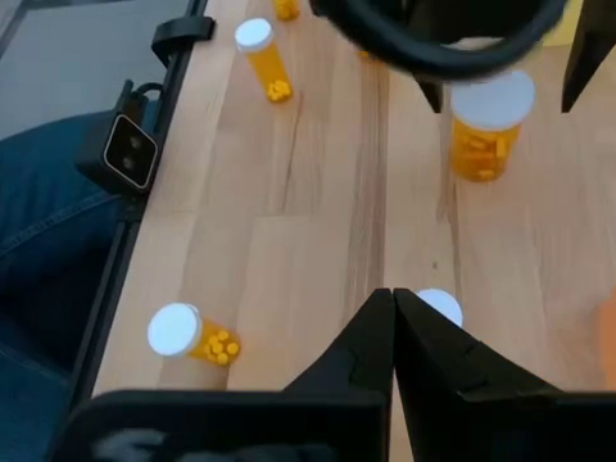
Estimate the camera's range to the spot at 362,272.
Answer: 10.5 inches
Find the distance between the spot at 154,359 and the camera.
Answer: 11.0 inches
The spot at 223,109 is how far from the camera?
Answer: 14.0 inches
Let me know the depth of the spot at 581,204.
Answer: 9.7 inches
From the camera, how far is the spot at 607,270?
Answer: 9.0 inches
